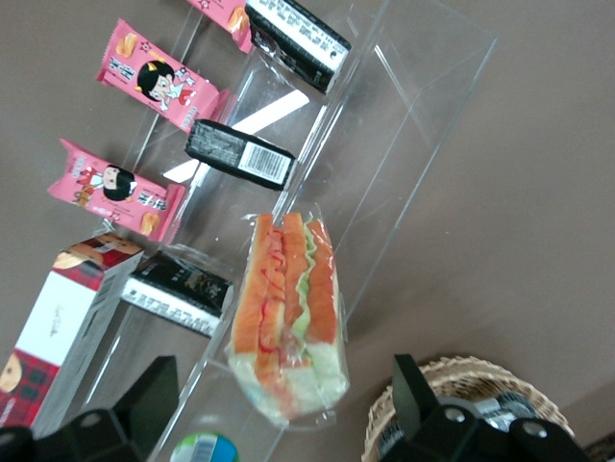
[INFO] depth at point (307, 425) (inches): 17
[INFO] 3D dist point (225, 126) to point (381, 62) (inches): 8
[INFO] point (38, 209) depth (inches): 16
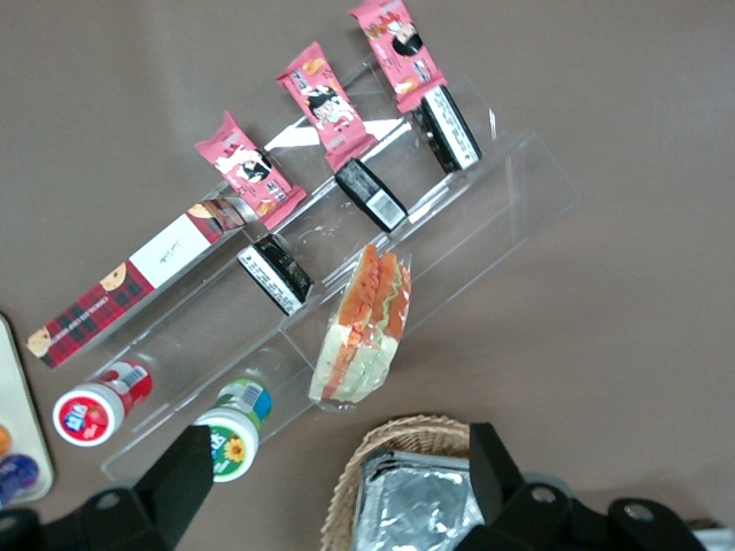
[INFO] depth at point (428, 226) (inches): 22
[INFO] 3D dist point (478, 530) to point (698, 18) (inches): 26
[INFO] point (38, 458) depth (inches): 23
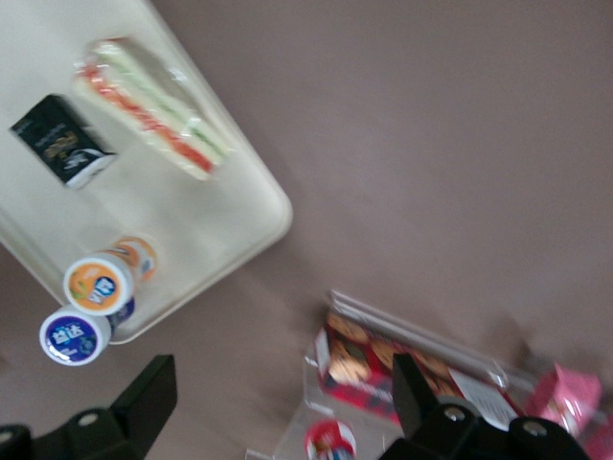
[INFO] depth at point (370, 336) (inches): 16
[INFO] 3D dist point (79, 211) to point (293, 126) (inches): 9
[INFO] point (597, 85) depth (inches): 16
